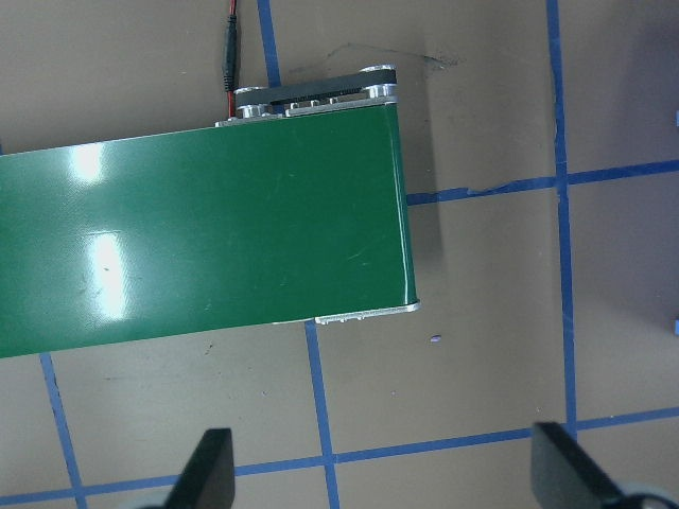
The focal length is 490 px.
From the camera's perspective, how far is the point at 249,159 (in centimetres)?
36.0

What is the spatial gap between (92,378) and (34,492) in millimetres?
138

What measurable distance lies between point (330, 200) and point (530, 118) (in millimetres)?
197

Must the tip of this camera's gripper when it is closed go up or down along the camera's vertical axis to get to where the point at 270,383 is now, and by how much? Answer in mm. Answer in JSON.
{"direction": "down", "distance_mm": 64}

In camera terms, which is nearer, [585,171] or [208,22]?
[208,22]

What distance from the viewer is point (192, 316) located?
376mm

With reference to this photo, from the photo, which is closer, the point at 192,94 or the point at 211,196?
the point at 211,196

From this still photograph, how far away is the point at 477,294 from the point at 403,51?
22.4 centimetres

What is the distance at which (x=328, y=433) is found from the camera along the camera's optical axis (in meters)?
0.471

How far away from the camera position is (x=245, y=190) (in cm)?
36.4

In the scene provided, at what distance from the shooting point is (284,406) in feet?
1.527

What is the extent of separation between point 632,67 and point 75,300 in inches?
19.48

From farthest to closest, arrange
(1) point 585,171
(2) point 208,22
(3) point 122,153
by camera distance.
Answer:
(1) point 585,171 > (2) point 208,22 > (3) point 122,153

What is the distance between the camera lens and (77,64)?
0.406 meters

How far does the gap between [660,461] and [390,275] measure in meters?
0.358

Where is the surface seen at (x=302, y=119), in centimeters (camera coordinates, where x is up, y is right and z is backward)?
(9.6, -3.1, -35.4)

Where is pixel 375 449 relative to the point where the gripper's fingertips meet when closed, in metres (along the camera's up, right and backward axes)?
(-0.132, 0.017, -0.316)

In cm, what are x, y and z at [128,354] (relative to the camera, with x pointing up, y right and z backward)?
(-9.6, -20.0, -45.2)

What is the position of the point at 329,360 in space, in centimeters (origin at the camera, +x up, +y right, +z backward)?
(-10.2, -1.6, -45.8)

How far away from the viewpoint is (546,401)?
1.548 feet

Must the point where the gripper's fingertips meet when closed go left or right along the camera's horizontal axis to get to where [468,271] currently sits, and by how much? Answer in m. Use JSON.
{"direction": "right", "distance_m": 0.101}

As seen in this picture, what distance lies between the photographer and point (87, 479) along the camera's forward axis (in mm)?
474

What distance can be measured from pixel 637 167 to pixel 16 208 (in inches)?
20.07

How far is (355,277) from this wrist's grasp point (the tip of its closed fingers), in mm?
219

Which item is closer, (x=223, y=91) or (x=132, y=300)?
(x=132, y=300)

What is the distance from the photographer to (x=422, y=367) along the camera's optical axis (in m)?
0.462

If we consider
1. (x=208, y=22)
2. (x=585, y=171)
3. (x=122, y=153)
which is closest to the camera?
(x=122, y=153)
